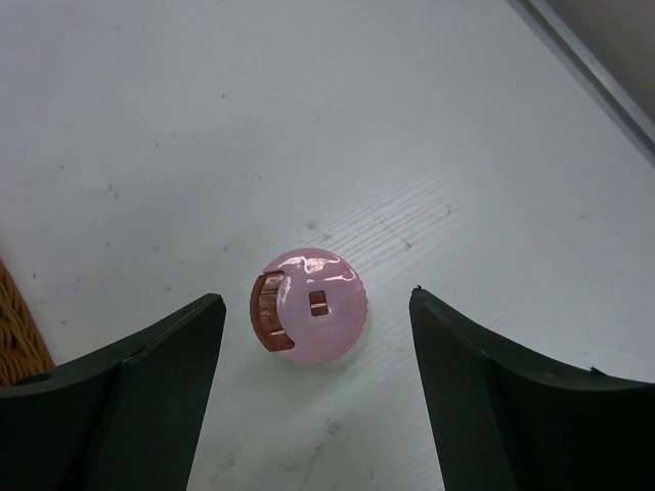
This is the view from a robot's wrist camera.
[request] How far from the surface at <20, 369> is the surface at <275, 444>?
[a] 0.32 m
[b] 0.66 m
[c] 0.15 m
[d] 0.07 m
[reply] c
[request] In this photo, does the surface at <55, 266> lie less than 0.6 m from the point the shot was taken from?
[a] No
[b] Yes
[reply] b
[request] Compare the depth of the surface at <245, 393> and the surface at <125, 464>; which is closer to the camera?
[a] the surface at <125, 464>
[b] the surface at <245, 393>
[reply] a
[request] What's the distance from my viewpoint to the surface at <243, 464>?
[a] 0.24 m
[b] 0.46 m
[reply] a
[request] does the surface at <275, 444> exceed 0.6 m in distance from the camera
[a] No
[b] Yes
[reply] a
